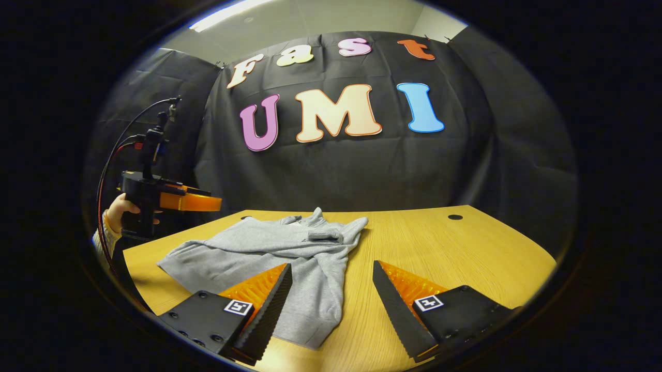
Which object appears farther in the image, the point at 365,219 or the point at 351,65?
the point at 351,65

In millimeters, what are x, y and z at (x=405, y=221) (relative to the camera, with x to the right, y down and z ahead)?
(234, 114, 489)

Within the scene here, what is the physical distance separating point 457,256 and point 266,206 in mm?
834

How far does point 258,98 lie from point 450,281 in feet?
3.575

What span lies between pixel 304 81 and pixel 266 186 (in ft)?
2.092

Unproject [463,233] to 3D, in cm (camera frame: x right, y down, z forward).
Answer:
(34.3, 12.8, 31.7)

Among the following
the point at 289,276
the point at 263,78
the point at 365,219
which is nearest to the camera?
the point at 289,276

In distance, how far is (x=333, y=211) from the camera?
736 mm

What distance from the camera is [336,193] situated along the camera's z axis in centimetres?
71.6

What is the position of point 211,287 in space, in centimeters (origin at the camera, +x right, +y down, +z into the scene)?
(-20.9, 19.0, 18.0)

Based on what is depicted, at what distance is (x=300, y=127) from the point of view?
2.300ft

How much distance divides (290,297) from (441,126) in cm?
79.1

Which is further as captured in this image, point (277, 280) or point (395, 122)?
point (395, 122)

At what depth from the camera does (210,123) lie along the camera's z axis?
82.6 centimetres

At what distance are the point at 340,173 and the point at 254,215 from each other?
467mm

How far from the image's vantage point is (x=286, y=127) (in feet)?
2.350

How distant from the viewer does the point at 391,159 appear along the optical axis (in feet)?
2.069

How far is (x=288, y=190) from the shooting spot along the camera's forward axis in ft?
2.529

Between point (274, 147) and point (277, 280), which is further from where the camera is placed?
point (274, 147)

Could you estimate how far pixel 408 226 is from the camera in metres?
0.450

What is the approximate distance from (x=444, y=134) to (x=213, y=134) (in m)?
1.288

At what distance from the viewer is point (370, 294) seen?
0.195m

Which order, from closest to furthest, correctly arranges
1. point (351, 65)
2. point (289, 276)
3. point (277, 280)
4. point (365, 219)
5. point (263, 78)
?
point (277, 280) → point (289, 276) → point (365, 219) → point (351, 65) → point (263, 78)
